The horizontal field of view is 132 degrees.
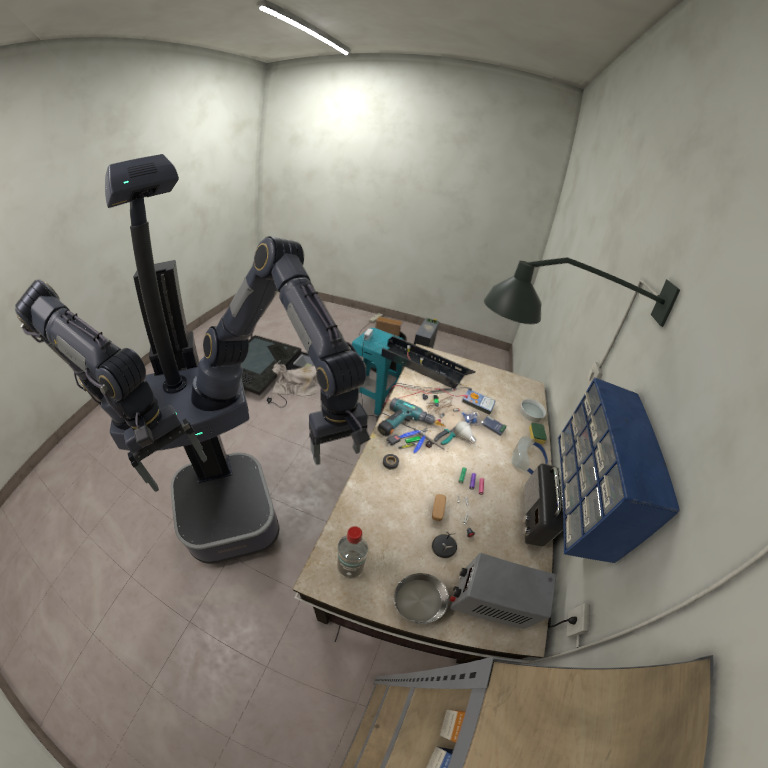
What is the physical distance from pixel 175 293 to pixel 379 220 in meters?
2.39

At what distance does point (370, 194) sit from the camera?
268.3 centimetres

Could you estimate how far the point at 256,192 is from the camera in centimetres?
292.0

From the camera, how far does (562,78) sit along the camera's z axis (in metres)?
1.50

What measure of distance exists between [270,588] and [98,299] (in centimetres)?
216.8

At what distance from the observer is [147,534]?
1300 millimetres

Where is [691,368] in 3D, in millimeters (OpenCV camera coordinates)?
(699, -35, 526)

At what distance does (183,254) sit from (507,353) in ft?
10.34

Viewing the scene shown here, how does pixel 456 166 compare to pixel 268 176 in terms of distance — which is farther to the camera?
pixel 268 176

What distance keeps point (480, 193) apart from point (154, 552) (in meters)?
3.34

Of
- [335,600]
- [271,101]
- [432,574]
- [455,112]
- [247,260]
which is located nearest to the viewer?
[335,600]

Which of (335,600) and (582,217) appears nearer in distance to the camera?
(335,600)

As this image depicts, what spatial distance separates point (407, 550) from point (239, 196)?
3323 millimetres

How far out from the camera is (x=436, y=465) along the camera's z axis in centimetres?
117.0

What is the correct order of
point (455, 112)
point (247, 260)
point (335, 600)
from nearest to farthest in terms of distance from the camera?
point (335, 600) → point (455, 112) → point (247, 260)

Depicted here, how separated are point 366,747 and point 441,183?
337.0cm

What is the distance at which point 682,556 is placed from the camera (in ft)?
1.26

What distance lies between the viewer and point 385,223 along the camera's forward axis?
2812 mm

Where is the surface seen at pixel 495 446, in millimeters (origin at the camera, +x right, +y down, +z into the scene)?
(450, 252, 1275)

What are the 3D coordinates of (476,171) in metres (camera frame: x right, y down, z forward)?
(0.767, -1.762, 2.292)

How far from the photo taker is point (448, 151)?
2.26 m

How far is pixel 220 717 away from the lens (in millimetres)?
726

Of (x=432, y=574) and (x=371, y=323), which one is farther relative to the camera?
(x=371, y=323)
